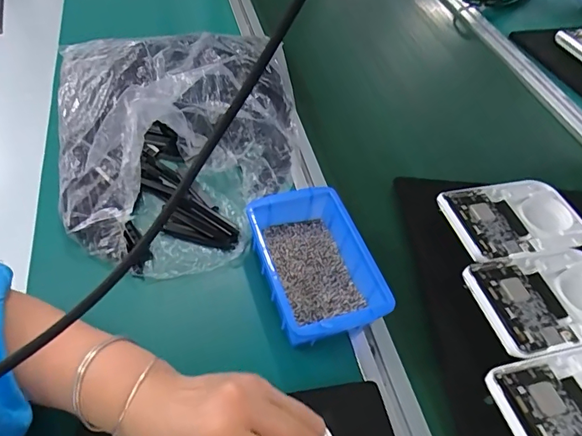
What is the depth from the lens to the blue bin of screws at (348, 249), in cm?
43.1
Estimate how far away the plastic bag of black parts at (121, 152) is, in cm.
53.2
